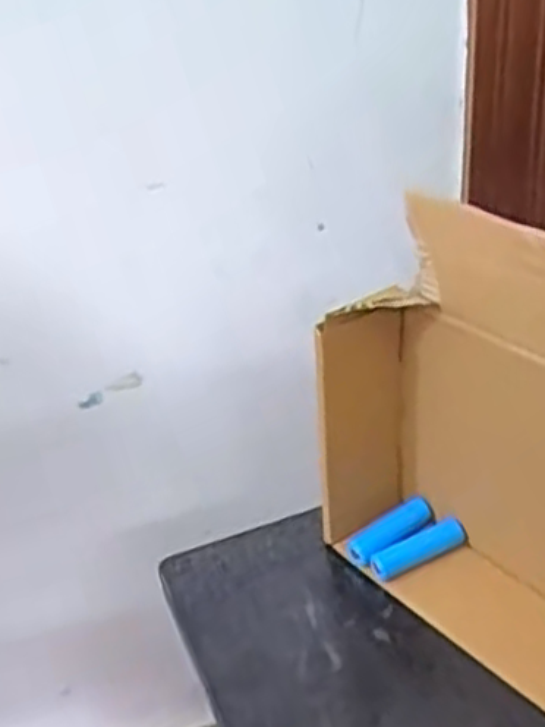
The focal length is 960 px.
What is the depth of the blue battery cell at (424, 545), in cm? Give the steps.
Endpoints: (373, 572), (462, 527)
Physical size ≈ 5.1 cm
Size in pixels = sqrt((462 - 373)^2 + (572 - 527)^2) = 100 px
Distance from the camera = focal length * physical size / size in pixels = 960 * 5.1 / 100 = 49.0 cm
